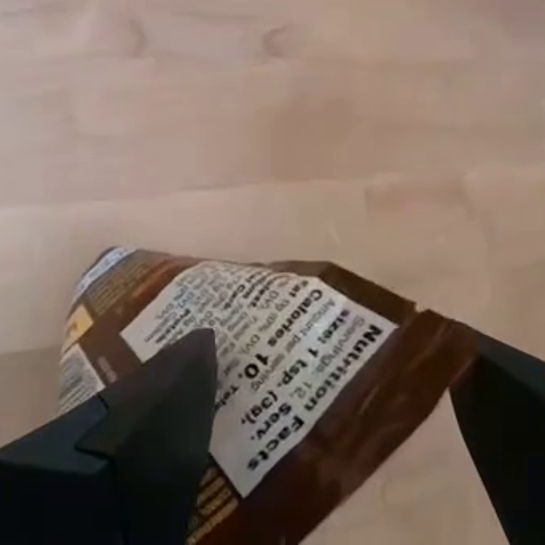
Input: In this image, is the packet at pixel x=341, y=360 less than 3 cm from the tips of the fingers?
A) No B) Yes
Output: B
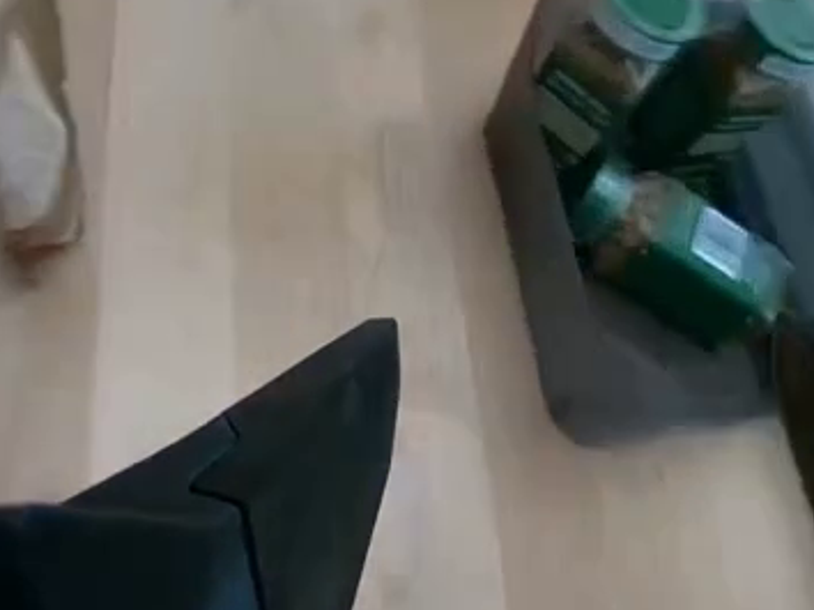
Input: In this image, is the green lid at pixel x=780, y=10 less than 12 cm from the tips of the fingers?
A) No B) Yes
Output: A
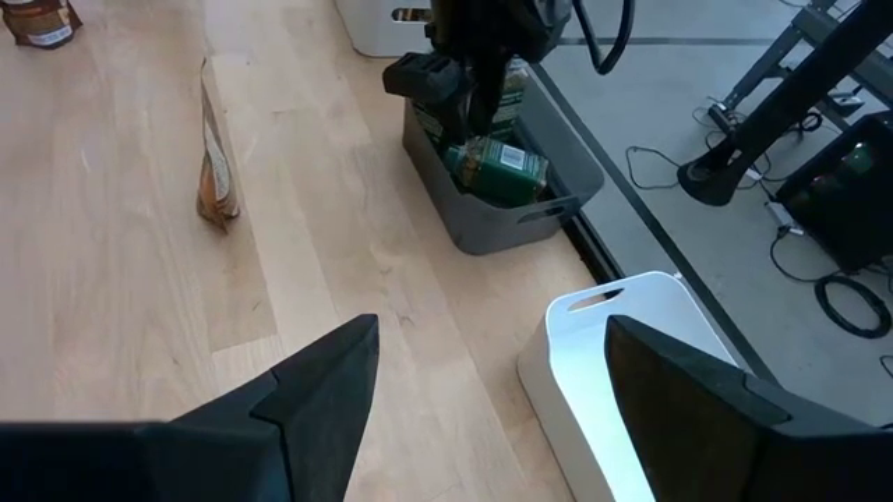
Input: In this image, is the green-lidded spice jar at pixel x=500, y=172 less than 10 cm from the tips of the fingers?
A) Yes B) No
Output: B
